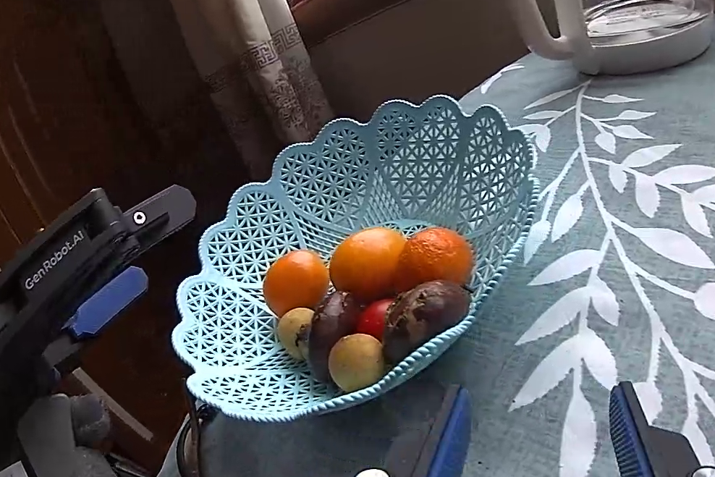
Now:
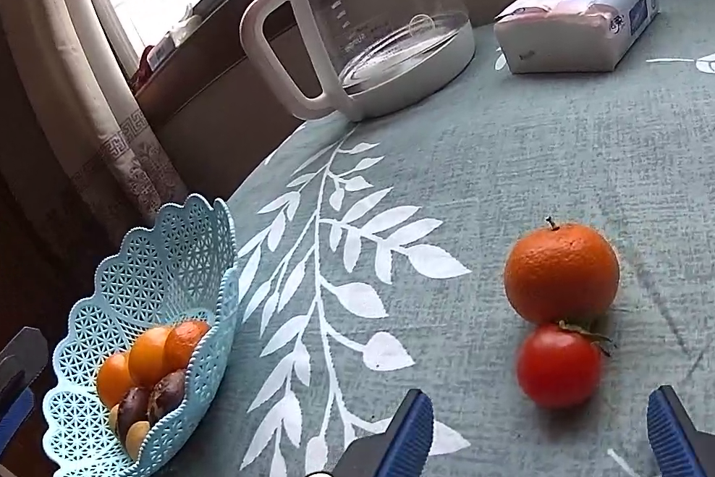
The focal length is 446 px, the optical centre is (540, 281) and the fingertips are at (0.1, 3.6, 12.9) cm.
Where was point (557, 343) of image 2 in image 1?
out of view
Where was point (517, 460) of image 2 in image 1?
out of view
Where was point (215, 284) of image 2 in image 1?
[449, 197]
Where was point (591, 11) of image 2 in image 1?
out of view
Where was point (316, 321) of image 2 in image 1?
[616, 259]
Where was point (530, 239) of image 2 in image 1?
out of view
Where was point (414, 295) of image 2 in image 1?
out of view
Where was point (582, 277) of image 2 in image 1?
out of view
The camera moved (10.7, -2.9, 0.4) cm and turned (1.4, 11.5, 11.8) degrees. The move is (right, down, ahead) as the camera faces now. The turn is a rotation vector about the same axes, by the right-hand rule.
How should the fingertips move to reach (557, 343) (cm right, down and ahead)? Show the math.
Match in image 1: out of view, so can't triangulate
Estimated depth ≈ 13.4 cm
Right of the camera = (x − centre x) × depth ÷ focal length = (557 − 540) × 13.4 ÷ 446 = 0.5 cm
Down from the camera = (y − centre y) × depth ÷ focal length = (343 − 281) × 13.4 ÷ 446 = 1.9 cm
From the fingertips = (right, down, depth) − fingertips = (0.5, 1.9, 13.4) − (0.1, 3.6, 12.9) = (0.4, -1.7, 0.5) cm
Between the fingers? maybe
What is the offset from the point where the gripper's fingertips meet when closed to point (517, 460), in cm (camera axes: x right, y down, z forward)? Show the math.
Match in image 1: out of view, so can't triangulate
Estimated depth ≈ 13.5 cm
Right of the camera ≈ -0.8 cm
Down from the camera ≈ 5.8 cm
From the fingertips = (right, down, depth) − fingertips = (-0.8, 5.8, 13.5) − (0.1, 3.6, 12.9) = (-0.9, 2.2, 0.6) cm
Between the fingers? no
